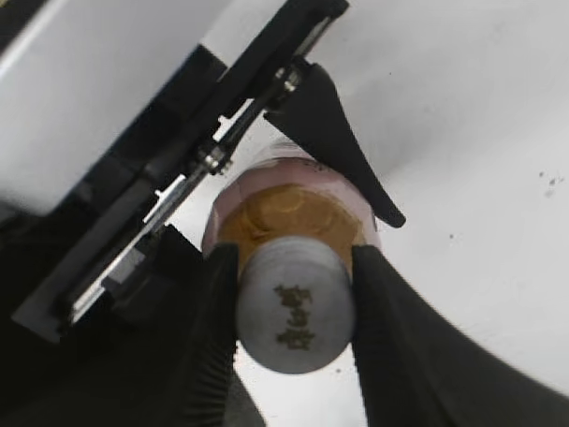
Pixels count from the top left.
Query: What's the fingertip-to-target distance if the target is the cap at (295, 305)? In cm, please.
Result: Around 1.9 centimeters, I'd say.
